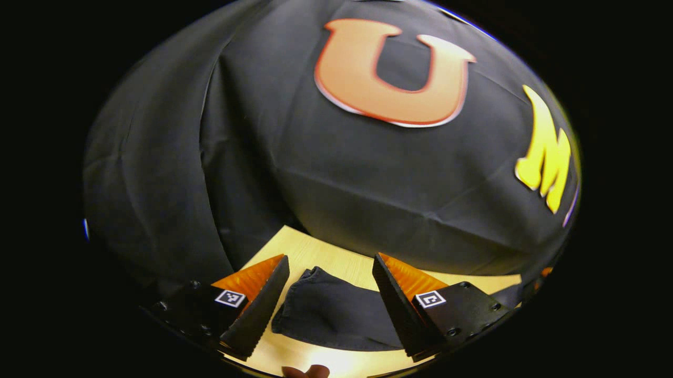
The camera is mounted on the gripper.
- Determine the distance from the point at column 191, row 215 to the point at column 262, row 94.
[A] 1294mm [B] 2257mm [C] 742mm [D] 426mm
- [D]
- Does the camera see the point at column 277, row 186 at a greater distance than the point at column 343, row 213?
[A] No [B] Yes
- [B]
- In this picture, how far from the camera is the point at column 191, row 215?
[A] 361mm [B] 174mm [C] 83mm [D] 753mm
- [A]
